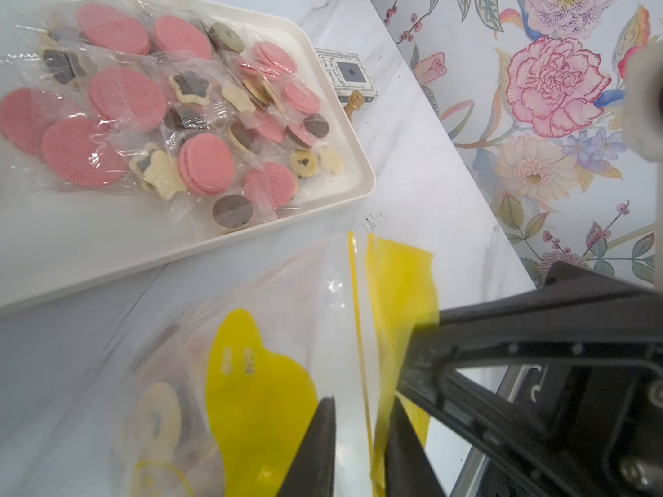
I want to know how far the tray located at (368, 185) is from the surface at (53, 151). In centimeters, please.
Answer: 26
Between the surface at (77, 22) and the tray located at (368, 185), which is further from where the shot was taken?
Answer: tray located at (368, 185)
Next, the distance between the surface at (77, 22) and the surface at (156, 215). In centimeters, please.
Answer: 14
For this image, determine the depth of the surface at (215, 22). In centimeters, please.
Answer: 31
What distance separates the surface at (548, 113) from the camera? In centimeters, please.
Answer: 47
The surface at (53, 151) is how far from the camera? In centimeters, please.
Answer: 21
